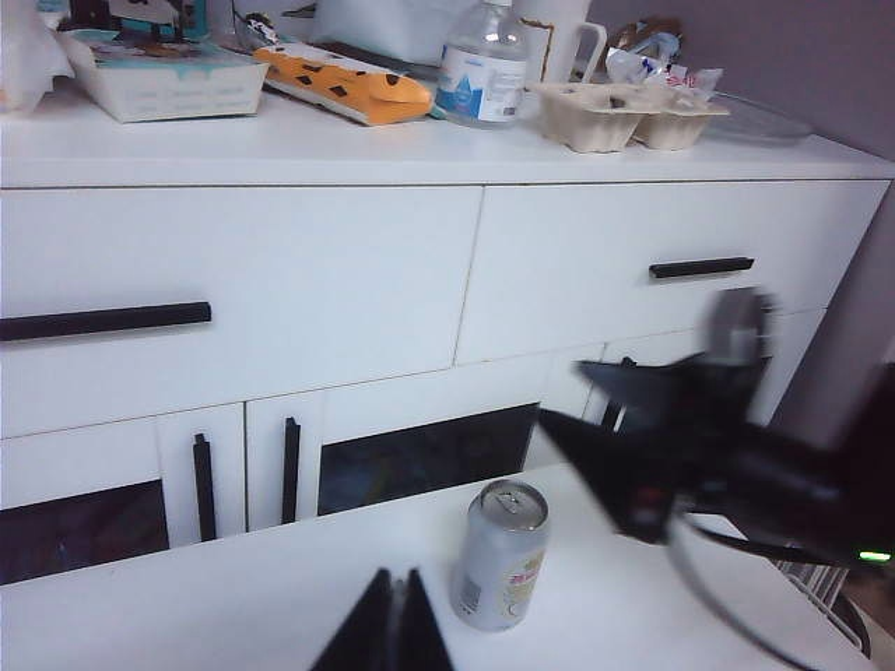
Robot, is the handle at pixel 178,313 under 70 cm from your finger tips?
yes
tcp to the can at pixel 495,573 along the approach axis, how far
Give it in cm. No need to be exact. Tell me briefly.
About 27 cm along the axis.
In the left-right direction, how far is the can at pixel 495,573 from the fingers (cm)? No need to be exact. Answer in a sentence.
It's 3 cm to the right.
